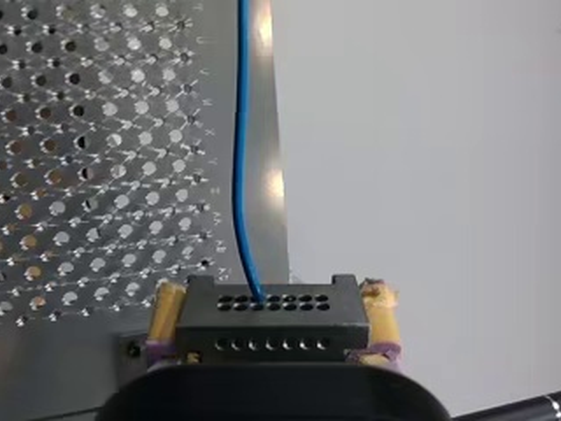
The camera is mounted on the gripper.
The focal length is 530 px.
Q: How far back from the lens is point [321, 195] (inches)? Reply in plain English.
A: The depth at point [321, 195] is 32.1 inches.
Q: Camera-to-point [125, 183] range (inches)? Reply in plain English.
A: Point [125, 183] appears at a camera distance of 13.8 inches.
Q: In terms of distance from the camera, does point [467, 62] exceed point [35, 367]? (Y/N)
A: Y.
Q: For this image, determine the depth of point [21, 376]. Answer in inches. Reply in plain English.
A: Point [21, 376] lies at roughly 13.5 inches from the camera.
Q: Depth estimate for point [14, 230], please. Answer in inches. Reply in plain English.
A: The camera's distance to point [14, 230] comes out to 13.1 inches.
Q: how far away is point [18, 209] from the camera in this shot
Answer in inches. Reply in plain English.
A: The camera sees point [18, 209] at a depth of 13.1 inches.
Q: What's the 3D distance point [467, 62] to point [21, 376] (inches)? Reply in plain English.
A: Straight-line distance, point [467, 62] to point [21, 376]: 34.0 inches.
